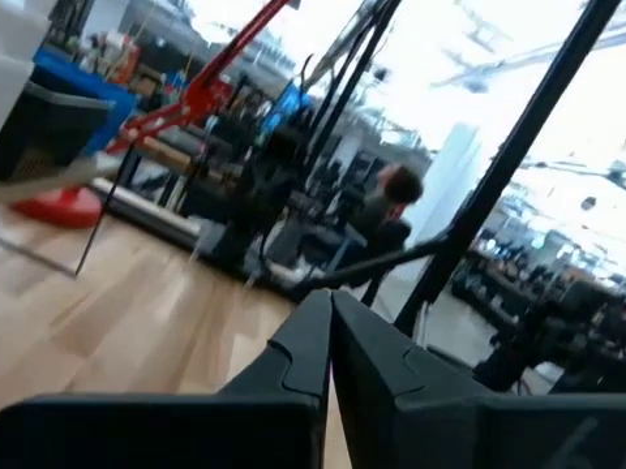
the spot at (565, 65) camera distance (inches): 27.7
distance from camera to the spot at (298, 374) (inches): 2.5
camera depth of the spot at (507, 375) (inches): 33.8
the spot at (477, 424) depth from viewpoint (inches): 1.5
